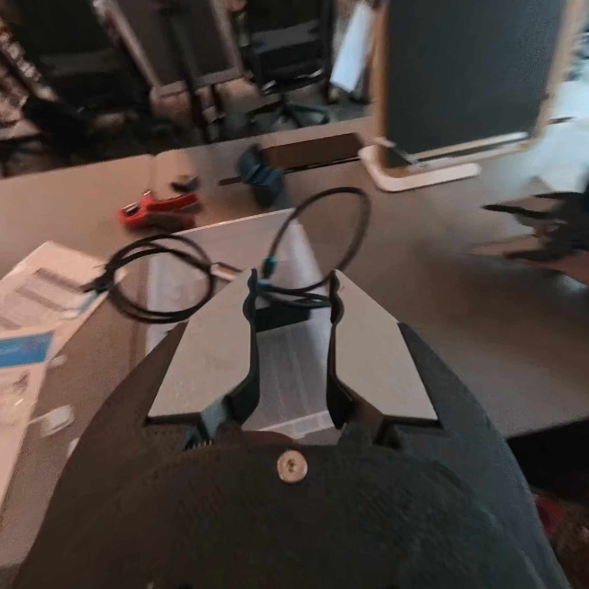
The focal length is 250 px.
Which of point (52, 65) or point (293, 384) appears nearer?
point (293, 384)

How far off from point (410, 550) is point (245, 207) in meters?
0.553

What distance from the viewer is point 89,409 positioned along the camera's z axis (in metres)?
0.347

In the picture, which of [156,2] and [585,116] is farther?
[585,116]

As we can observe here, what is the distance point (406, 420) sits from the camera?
0.062 meters

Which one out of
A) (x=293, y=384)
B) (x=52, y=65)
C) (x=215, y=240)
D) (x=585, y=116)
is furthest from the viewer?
(x=52, y=65)

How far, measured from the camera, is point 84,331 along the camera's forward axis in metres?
0.405

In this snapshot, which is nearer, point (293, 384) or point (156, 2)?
point (293, 384)

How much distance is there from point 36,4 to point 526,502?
7.289ft

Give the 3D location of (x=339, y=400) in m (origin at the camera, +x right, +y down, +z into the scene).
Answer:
(0.013, 0.031, 0.072)

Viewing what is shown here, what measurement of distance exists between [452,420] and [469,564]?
28mm

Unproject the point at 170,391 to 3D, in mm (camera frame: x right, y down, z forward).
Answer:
(-34, 27, 68)

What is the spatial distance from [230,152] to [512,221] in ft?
2.100

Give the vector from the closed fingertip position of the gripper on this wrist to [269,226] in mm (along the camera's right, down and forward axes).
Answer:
(-39, -91, 234)

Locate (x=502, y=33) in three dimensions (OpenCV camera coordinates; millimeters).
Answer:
(308, -386, 365)

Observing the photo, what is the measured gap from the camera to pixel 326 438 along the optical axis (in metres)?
0.315

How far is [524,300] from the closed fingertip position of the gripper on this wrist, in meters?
0.439

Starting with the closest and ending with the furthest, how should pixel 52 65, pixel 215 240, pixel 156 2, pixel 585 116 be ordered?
pixel 215 240
pixel 156 2
pixel 585 116
pixel 52 65

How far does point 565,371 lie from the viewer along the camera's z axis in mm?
340

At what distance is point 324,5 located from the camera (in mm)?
1374

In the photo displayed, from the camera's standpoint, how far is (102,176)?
60.3 cm

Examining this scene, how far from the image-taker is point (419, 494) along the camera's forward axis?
0.152ft

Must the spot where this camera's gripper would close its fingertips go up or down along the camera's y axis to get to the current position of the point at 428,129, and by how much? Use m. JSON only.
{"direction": "up", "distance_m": 0.253}

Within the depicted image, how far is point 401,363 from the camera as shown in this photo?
7.7 centimetres

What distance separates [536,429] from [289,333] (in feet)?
1.111

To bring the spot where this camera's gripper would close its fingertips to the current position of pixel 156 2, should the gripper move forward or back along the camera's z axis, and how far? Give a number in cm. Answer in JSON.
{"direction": "forward", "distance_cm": 35.2}

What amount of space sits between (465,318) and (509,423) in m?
0.145
